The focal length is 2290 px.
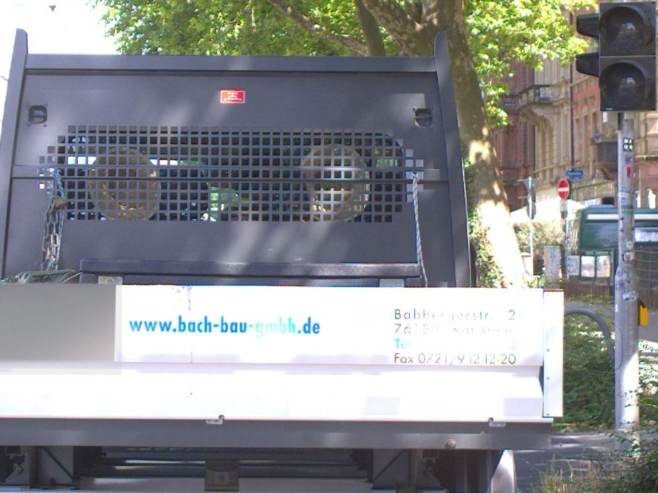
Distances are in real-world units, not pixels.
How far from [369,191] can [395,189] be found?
0.10m

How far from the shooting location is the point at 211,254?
9.24m

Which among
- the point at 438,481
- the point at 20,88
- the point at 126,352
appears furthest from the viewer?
the point at 20,88

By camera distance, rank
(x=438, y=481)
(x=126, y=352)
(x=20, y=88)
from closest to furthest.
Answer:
1. (x=126, y=352)
2. (x=438, y=481)
3. (x=20, y=88)

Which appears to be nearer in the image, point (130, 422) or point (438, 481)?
point (130, 422)

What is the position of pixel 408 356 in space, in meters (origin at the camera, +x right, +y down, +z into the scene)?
(0.24, 0.33, 6.84)

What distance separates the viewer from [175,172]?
30.2 feet

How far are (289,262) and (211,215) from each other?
14.7 inches

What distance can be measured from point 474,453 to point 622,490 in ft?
17.9

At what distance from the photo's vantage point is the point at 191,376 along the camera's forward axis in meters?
6.80

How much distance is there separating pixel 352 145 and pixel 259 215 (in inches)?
18.9

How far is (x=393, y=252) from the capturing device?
9.22 meters

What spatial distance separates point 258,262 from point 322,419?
2.48 meters

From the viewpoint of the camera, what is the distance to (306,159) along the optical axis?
29.9ft

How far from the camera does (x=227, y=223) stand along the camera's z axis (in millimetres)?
9206

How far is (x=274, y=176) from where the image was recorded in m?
9.22

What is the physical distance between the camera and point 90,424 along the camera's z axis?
22.2ft

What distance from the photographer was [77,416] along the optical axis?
22.2 ft

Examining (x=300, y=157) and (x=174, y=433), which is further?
(x=300, y=157)

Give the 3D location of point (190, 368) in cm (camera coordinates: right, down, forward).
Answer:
(-41, 36, 678)

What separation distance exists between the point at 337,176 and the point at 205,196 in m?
0.54

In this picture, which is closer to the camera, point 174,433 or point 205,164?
point 174,433

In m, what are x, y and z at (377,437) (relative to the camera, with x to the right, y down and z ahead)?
(0.14, 0.56, 6.81)
